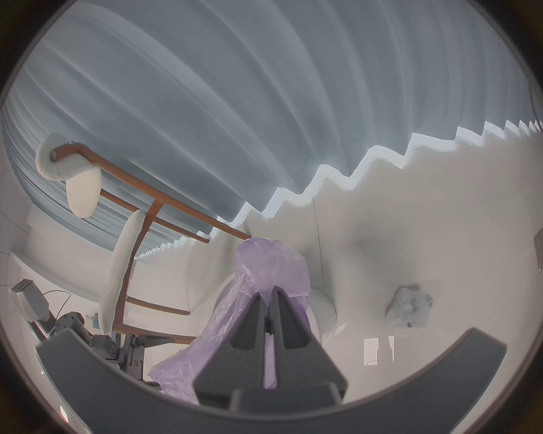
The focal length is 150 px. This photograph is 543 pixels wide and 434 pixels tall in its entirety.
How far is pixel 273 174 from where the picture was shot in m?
0.531

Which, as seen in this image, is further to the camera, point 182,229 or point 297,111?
point 182,229

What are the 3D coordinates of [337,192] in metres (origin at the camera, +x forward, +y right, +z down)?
(0.481, 0.232, -0.088)

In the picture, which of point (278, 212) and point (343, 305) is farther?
point (278, 212)

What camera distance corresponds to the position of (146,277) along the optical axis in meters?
1.274

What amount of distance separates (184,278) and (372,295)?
990 mm

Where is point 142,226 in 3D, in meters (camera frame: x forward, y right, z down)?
(0.357, -0.388, 0.025)

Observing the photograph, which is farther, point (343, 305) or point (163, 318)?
point (163, 318)

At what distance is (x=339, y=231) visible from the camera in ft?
1.392

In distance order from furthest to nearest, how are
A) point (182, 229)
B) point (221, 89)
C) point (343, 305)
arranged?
point (182, 229) → point (343, 305) → point (221, 89)

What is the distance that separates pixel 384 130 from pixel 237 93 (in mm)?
435

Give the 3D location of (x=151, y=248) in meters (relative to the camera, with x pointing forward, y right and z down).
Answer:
(1.436, -1.425, 0.367)

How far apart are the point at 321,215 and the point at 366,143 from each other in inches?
11.63

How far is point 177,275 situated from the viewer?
0.894 meters

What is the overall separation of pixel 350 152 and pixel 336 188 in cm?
13.5

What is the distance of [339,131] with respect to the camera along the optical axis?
1.099ft

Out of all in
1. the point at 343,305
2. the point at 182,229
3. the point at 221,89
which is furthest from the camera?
the point at 182,229

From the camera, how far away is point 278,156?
1.381ft

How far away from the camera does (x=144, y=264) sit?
148.4 centimetres

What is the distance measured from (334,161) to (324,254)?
30.5 centimetres

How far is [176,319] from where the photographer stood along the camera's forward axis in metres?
0.694

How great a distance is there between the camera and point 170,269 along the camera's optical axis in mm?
989

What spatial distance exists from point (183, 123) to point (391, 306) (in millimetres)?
703
